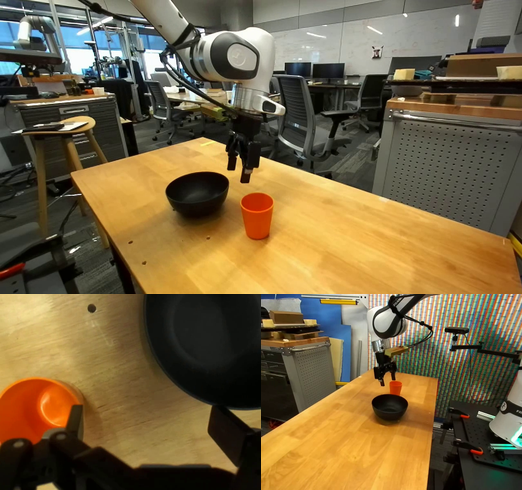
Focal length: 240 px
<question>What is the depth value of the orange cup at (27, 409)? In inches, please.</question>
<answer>9.3 inches</answer>
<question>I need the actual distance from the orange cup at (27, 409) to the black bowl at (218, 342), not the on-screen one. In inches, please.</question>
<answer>8.5 inches</answer>
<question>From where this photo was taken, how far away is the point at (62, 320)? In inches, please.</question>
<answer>10.1 inches</answer>
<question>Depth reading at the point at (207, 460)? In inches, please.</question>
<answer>11.3 inches</answer>
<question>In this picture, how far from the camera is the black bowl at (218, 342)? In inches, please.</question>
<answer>10.5 inches</answer>
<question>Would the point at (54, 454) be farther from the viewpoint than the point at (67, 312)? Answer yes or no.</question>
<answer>no</answer>
